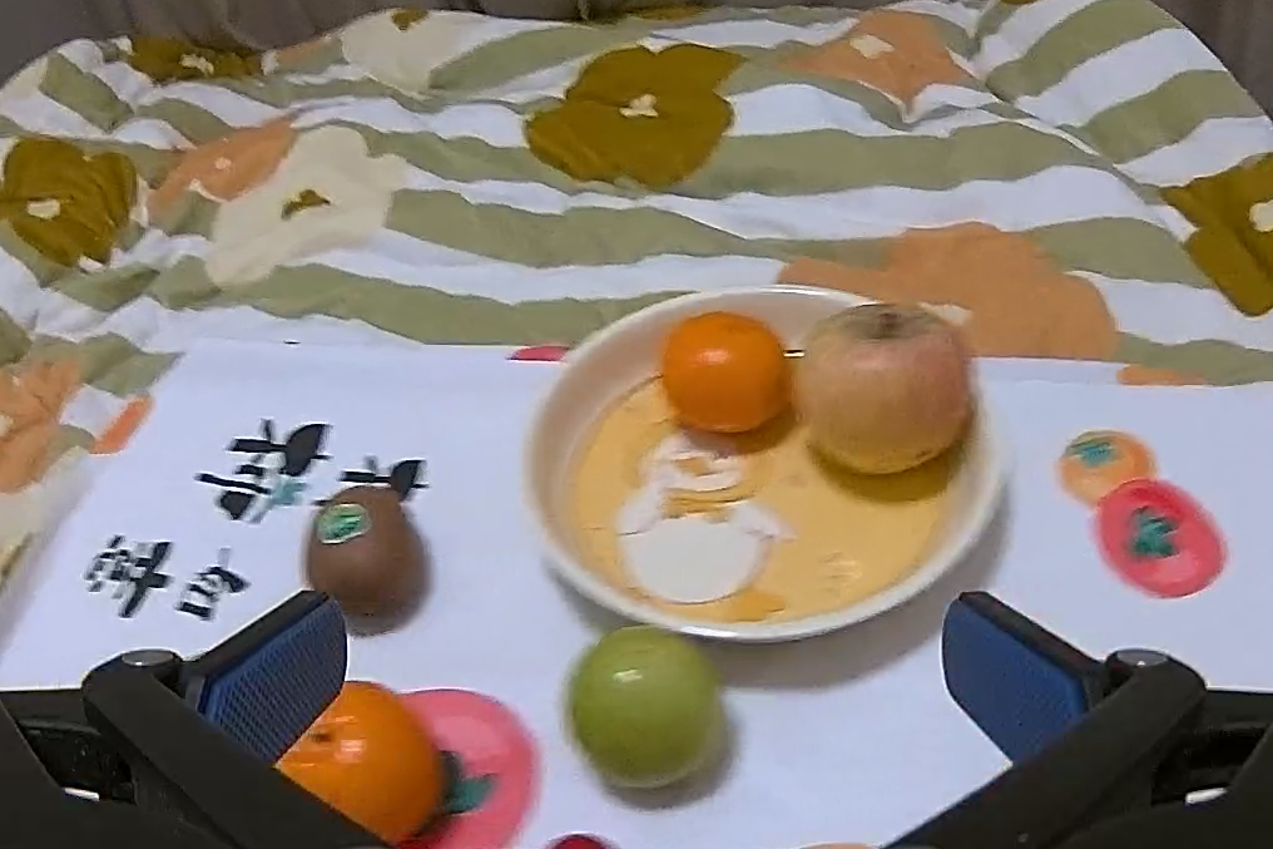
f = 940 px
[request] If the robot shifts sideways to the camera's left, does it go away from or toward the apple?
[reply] away from
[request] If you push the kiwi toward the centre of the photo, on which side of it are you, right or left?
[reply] left
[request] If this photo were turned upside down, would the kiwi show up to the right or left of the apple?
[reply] right
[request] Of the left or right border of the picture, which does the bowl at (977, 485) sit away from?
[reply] left
